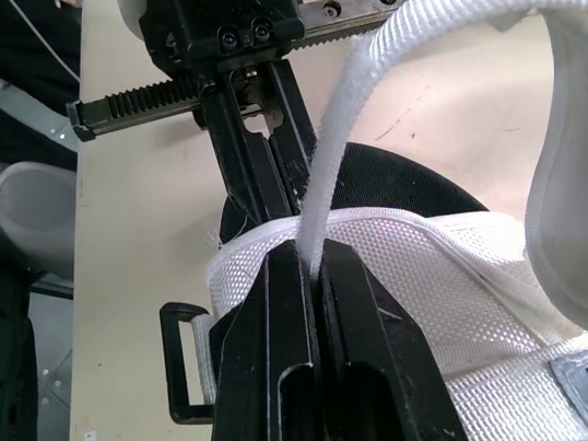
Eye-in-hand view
Taking depth into account, what's the distance between the spot at pixel 303,297 and the spot at pixel 421,6?
(1) 5 cm
(2) 1 cm
(3) 2 cm

1

How far away from the viewer does the spot at pixel 566,270 sit?
(1) 10 cm
(2) 17 cm

1

What is the distance between the camera and the spot at pixel 106,436?
(1) 26 cm
(2) 15 cm

2

How much further from the camera does the spot at pixel 196,151 appear to be than the spot at pixel 303,297?
(1) 20 cm
(2) 32 cm
(3) 12 cm
(4) 51 cm

3

